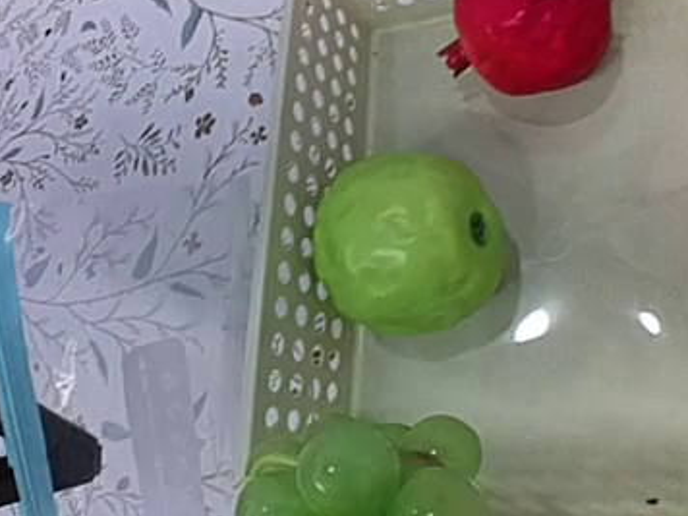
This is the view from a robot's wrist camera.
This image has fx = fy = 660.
<question>how wide the green apple seen at x=412, y=252 is? (Unit: centimeters) Digits only.</question>
<answer>7.9</answer>
<question>Distance between the basket seen at x=648, y=377 and the green apple seen at x=412, y=252 please
(Unit: centimeters) Digits only.</question>
<answer>11.9</answer>
